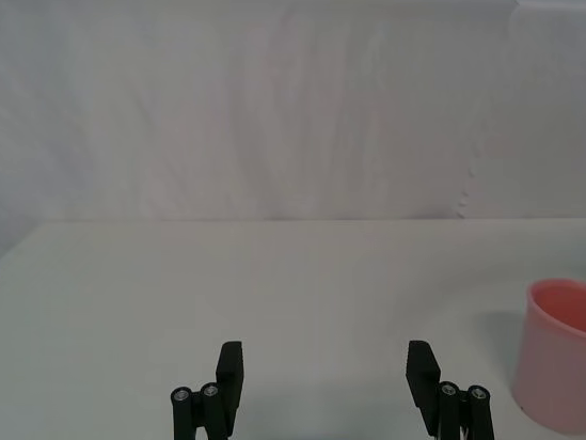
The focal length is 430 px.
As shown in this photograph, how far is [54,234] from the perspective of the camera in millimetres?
552

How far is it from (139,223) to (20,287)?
17.4 centimetres

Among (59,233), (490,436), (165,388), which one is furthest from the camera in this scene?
(59,233)

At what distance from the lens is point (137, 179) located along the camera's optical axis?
56.8 cm

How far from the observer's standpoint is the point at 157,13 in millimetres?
471

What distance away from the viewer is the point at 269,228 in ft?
1.931

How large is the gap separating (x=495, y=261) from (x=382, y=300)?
182mm

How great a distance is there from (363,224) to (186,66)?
313mm

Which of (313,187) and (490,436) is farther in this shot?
(313,187)

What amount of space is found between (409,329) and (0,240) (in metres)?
0.558

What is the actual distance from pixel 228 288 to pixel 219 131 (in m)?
0.210

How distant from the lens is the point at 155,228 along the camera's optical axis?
1.901ft

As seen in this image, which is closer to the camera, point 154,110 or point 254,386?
point 254,386

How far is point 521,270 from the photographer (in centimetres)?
50.3

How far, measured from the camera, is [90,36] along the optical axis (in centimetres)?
48.0

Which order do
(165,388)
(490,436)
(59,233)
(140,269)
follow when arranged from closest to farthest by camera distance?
(490,436) < (165,388) < (140,269) < (59,233)

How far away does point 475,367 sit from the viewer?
0.359 m

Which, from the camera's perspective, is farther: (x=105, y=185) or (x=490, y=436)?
(x=105, y=185)

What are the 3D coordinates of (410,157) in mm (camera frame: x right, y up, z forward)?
(163, 87, 582)

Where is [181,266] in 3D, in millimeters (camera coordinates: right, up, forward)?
(-128, -53, 492)

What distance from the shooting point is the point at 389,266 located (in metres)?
0.506

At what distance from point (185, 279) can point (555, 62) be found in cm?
53.5

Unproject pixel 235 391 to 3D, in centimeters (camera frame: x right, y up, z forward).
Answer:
(-2.1, -6.3, 15.6)
